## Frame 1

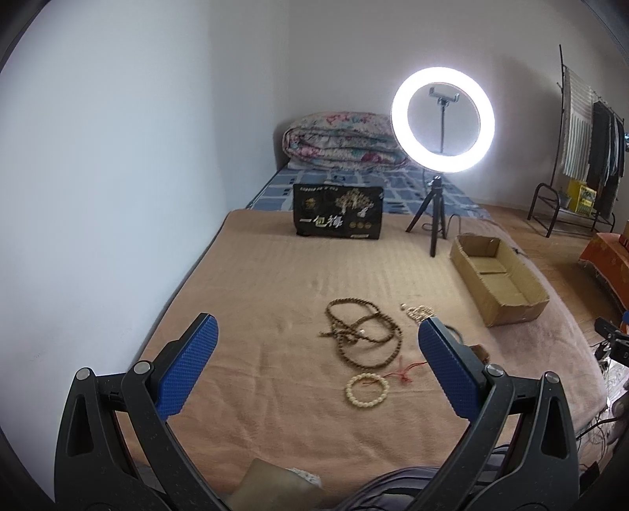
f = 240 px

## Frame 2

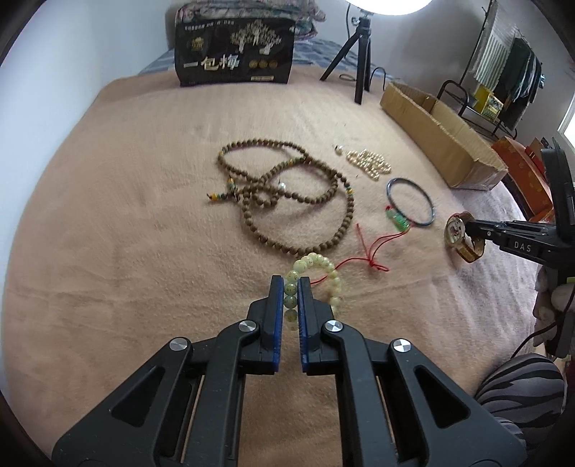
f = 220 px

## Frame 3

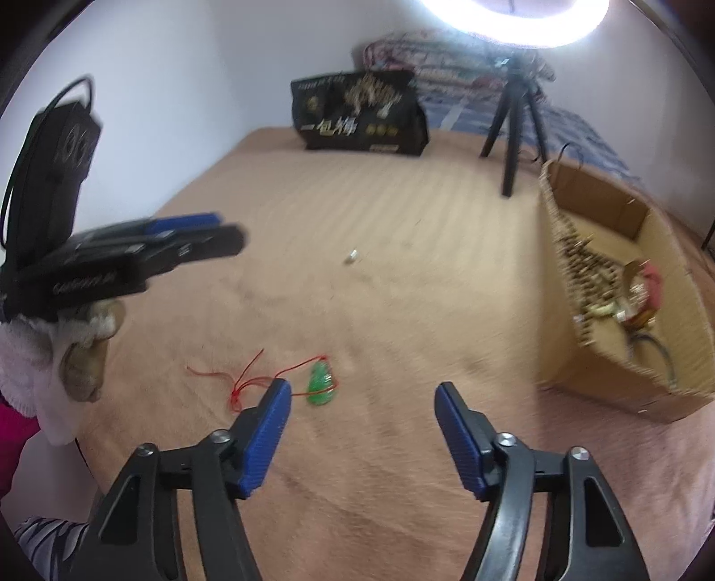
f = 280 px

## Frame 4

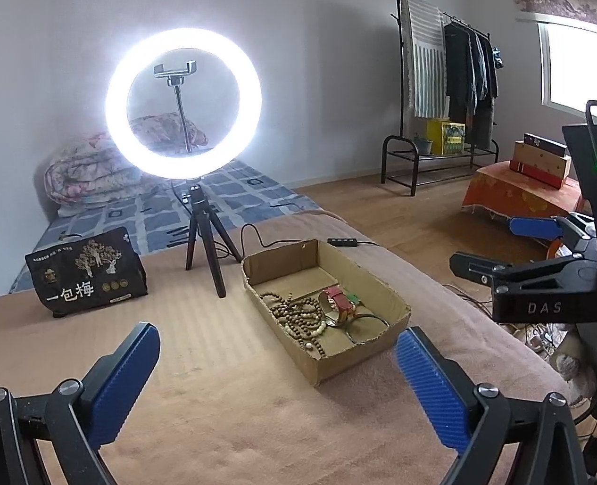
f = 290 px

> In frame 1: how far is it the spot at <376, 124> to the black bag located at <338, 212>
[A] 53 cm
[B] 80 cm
[B]
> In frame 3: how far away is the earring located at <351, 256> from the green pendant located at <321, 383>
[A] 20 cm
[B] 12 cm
[B]
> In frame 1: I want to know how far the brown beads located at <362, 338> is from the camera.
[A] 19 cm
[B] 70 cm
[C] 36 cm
[C]
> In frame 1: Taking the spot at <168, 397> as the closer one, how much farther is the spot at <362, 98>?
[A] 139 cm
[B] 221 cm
[A]
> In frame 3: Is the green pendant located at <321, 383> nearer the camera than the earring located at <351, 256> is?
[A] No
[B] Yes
[B]
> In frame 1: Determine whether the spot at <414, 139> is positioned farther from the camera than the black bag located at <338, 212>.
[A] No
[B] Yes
[A]
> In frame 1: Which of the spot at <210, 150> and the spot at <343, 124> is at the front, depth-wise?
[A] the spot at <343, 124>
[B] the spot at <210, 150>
[B]
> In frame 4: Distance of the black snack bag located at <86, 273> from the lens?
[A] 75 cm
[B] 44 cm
[B]
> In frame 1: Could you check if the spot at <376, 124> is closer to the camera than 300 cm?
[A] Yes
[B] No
[A]
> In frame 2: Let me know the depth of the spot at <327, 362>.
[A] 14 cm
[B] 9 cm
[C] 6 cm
[C]
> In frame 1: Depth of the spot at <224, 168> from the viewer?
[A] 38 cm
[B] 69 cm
[B]
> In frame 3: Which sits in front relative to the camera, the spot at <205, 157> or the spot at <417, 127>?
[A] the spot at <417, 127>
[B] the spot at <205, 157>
[A]
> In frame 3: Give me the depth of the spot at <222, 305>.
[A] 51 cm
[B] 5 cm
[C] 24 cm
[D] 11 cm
[C]
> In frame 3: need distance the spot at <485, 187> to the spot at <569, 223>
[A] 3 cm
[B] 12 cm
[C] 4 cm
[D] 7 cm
[B]
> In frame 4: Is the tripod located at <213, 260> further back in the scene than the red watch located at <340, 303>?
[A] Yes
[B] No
[A]
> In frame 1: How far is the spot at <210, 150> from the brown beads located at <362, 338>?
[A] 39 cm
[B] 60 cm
[B]
